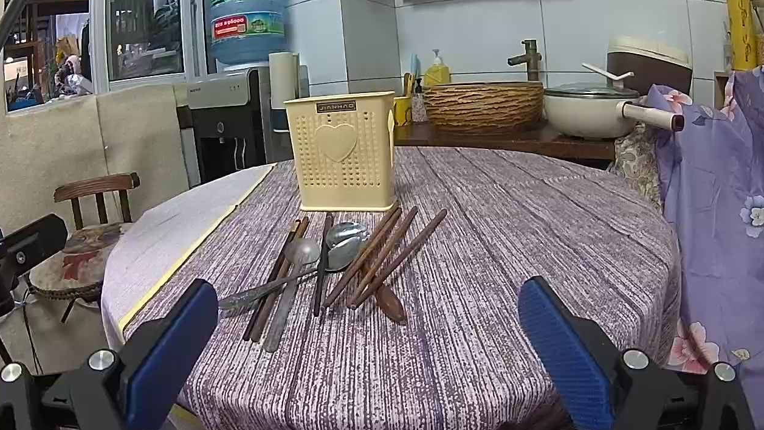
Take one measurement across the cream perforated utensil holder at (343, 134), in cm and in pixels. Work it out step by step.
True span: about 13.5 cm
Edge pixels: (293, 151), (392, 151)
Span in pixels = 392 - 293 = 99 px
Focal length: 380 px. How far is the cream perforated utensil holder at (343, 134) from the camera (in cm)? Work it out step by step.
Depth = focal length * true span / span in pixels = 380 * 13.5 / 99 = 51.8 cm
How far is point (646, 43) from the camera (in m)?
0.864
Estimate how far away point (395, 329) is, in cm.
25.4
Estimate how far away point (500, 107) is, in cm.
95.7
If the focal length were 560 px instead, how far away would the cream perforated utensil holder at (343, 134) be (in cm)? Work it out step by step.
Depth = focal length * true span / span in pixels = 560 * 13.5 / 99 = 76.4 cm
